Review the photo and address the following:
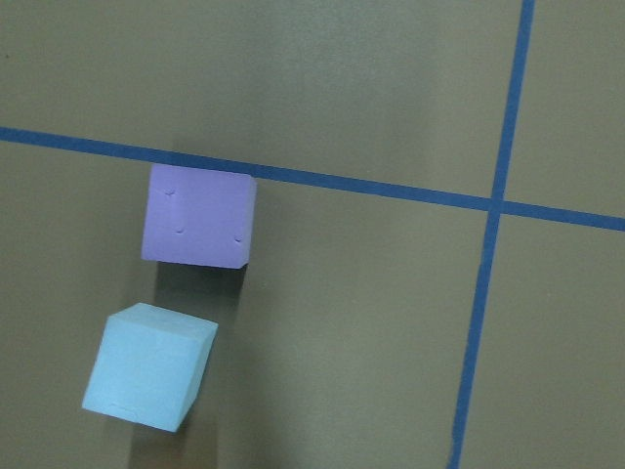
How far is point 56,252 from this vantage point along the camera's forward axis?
1.096 ft

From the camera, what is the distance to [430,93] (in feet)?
1.14

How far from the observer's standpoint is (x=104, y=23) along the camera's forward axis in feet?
1.10

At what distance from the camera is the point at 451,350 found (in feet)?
1.15

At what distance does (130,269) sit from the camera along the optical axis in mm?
337

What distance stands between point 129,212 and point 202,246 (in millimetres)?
92

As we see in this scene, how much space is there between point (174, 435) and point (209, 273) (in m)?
0.12

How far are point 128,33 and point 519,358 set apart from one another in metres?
0.39

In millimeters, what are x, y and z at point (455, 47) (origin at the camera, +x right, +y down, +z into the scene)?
(110, -143, 347)

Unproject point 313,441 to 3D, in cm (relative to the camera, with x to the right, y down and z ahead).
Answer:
(0.1, 15.9, 34.4)

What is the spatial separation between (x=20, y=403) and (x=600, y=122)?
49.3 centimetres

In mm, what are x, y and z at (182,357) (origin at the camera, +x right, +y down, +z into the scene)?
(-80, 76, 276)

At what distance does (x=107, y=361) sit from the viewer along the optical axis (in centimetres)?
27.3

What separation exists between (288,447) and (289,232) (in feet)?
0.54

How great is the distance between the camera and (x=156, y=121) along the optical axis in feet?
1.10

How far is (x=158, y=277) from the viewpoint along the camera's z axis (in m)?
0.34

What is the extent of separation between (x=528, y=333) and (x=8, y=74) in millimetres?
440

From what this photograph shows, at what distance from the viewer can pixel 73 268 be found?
0.34 m
